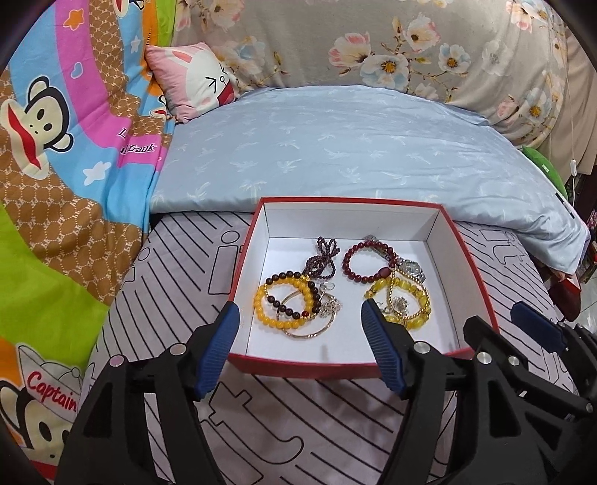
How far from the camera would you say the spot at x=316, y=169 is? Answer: Roughly 0.36 m.
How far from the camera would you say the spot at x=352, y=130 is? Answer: Roughly 0.50 m.
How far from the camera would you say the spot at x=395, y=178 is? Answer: Roughly 0.34 m.
